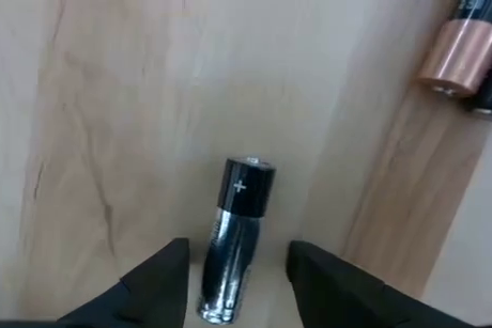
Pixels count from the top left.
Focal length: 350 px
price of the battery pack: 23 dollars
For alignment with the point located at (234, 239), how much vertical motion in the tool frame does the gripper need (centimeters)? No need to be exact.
up: 1
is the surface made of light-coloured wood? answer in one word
yes
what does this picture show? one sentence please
a black and silver battery lies on a pale wooden surface between two black gripper fingers, with more batteries partly in view in the top right corner.
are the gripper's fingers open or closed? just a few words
open, not gripping anything
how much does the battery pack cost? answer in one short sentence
the battery pack costs 23 dollars.
